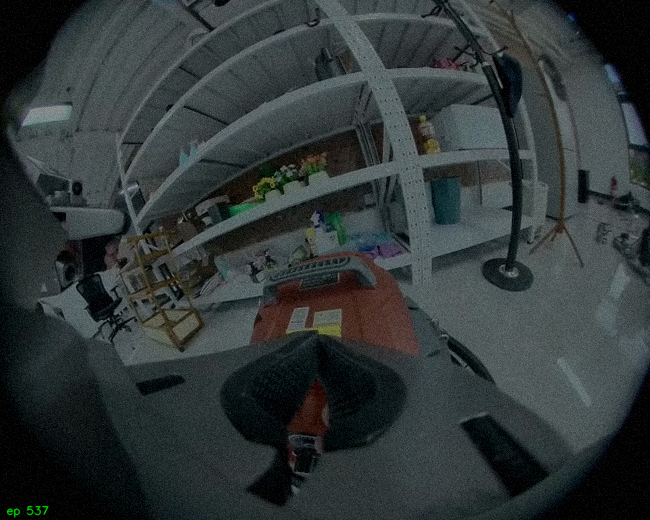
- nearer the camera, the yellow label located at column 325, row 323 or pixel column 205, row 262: the yellow label located at column 325, row 323
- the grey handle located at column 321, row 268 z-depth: 169 millimeters
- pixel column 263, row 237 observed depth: 1445 millimeters
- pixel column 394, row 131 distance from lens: 469 millimeters
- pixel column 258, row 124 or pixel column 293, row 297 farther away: pixel column 258, row 124
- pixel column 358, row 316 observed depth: 152 millimeters
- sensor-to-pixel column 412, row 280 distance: 724 millimeters
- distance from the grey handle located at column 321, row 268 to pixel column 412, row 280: 734 millimeters
